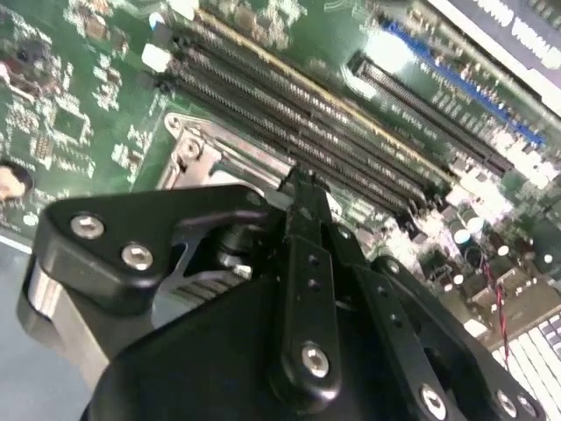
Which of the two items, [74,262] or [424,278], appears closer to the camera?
[74,262]

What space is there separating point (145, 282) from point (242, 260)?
45 mm

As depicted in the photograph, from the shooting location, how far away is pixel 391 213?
187 millimetres

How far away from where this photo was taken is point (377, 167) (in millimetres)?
175

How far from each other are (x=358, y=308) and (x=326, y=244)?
3.0 centimetres

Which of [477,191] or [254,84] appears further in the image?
[477,191]

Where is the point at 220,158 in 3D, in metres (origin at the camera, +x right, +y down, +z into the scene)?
(-0.029, -0.025, 0.171)

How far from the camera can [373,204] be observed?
18.5cm

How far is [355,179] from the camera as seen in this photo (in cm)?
18.0

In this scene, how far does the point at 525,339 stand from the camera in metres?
0.187

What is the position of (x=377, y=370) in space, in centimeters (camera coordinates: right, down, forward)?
(2.1, 3.4, 7.3)

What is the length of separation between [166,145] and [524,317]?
0.693 feet

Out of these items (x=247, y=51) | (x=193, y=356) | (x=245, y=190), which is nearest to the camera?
(x=193, y=356)

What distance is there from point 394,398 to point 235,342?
32 millimetres

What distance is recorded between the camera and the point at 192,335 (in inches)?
2.51

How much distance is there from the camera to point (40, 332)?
7.6cm

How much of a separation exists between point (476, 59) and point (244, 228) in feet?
0.244

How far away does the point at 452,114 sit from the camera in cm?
15.9

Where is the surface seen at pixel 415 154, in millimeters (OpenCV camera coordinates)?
(67, -26, 168)

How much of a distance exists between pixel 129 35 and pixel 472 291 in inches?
8.88

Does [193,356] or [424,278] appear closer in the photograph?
[193,356]

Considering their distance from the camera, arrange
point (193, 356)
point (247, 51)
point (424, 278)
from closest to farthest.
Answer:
point (193, 356)
point (247, 51)
point (424, 278)

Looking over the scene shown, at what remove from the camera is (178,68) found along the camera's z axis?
5.75 inches
